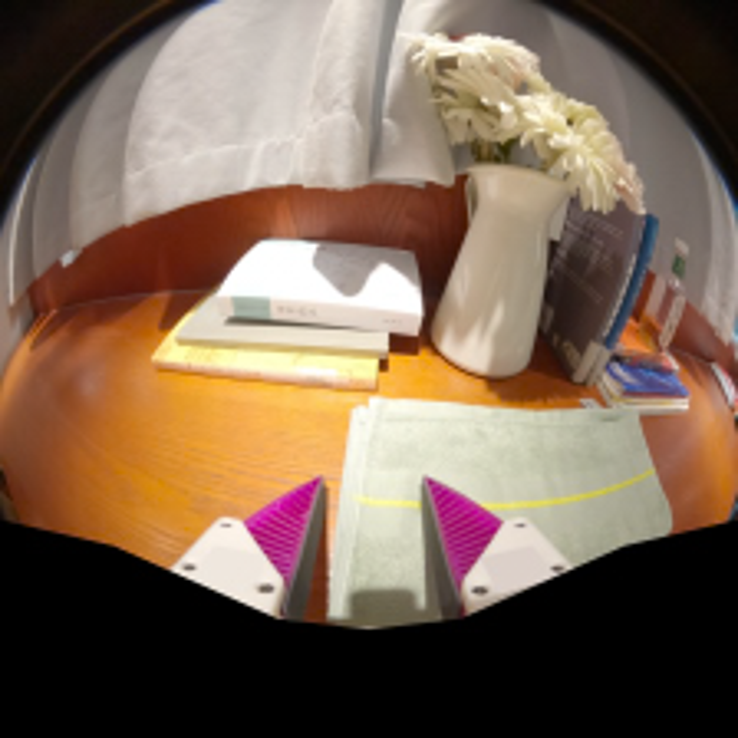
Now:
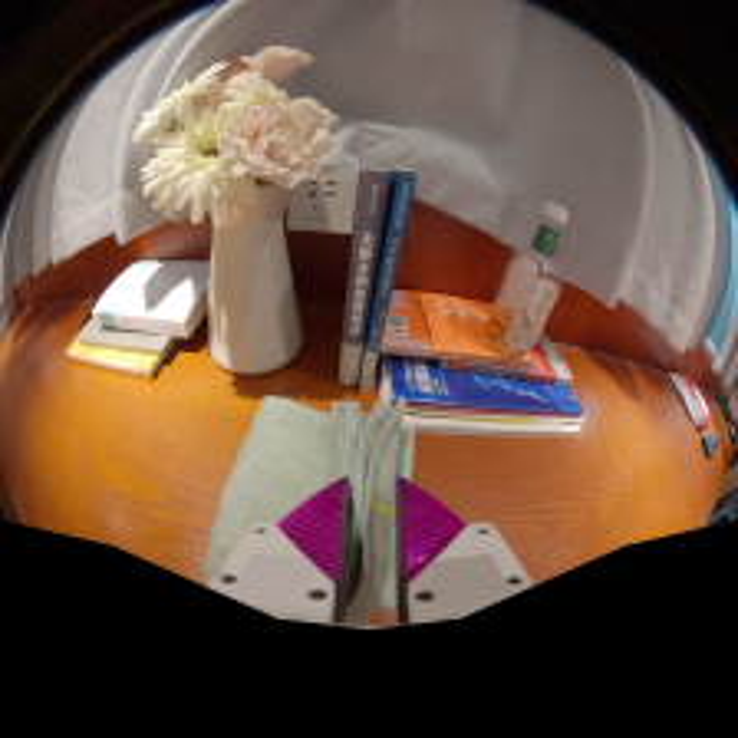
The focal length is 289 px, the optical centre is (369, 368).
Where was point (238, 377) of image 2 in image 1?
[490, 380]
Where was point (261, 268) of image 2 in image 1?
[541, 264]
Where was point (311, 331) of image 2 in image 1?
hidden
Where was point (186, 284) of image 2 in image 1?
[385, 270]
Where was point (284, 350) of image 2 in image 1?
[530, 351]
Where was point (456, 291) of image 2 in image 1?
hidden
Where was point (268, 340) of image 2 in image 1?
[528, 340]
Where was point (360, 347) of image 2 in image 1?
[603, 347]
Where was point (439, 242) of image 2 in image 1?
hidden
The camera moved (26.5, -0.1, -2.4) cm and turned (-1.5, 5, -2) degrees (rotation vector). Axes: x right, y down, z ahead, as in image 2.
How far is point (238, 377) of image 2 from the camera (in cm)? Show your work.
Match in image 1: (490, 380)
Lens distortion: too large to triangulate
Estimated depth ~ 33.1 cm
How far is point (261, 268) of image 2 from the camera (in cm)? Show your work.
Match in image 1: (541, 264)
Lens distortion: too large to triangulate
Estimated depth ~ 27.2 cm
